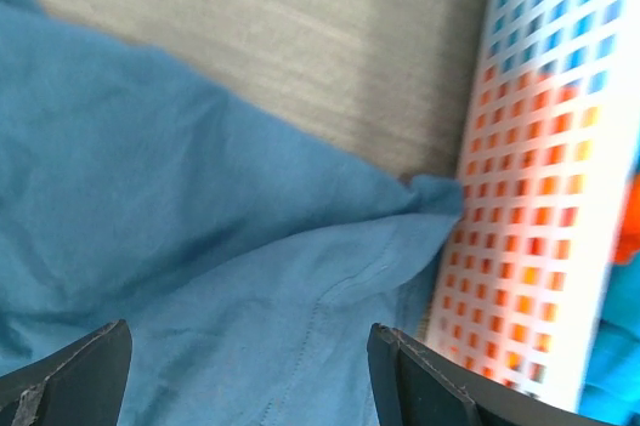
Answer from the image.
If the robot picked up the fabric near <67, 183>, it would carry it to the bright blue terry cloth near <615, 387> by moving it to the right in the frame.
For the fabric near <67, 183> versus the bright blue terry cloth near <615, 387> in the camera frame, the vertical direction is up.
